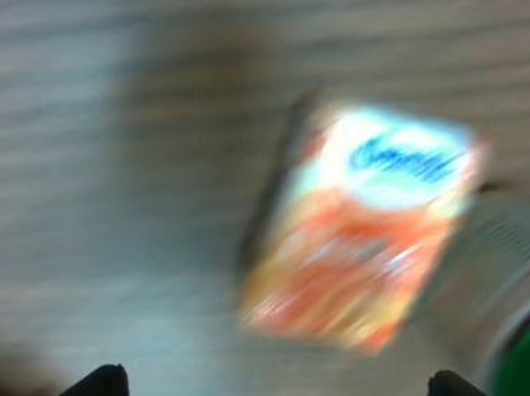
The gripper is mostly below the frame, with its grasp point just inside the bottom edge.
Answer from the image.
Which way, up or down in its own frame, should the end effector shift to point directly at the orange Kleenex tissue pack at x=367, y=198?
up
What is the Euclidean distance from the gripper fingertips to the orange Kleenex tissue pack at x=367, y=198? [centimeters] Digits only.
6.0
